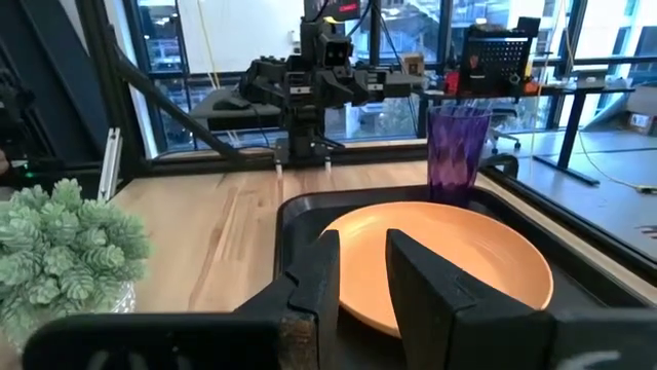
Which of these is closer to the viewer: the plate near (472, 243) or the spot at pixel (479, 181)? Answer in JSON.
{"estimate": "plate near (472, 243)"}
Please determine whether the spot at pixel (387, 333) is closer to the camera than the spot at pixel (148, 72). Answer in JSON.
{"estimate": true}
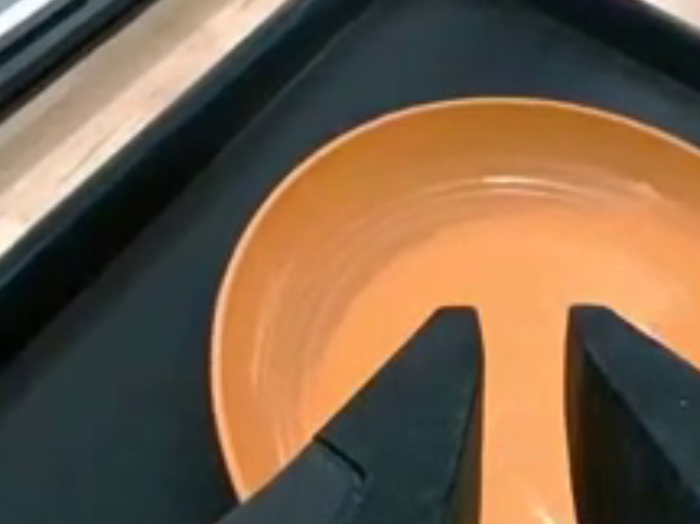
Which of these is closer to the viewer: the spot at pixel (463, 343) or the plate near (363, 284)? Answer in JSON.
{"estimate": "spot at pixel (463, 343)"}
